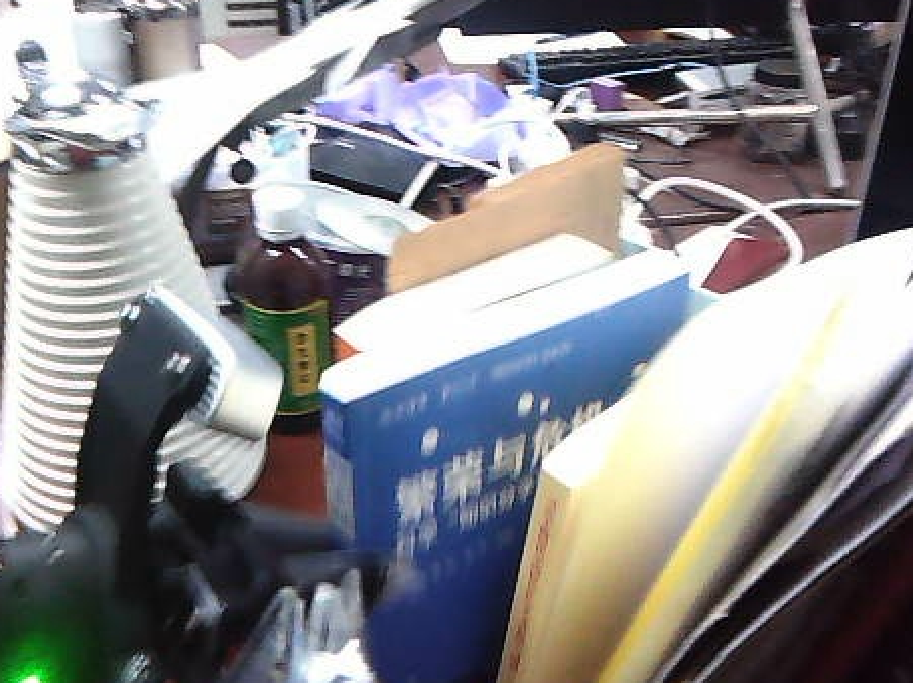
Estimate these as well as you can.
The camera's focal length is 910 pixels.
Measured along the approach axis, the fingertips are short of the blue book at <442, 422> by 7.7in.
To line up with the blue book at <442, 422>, the gripper must shift right.
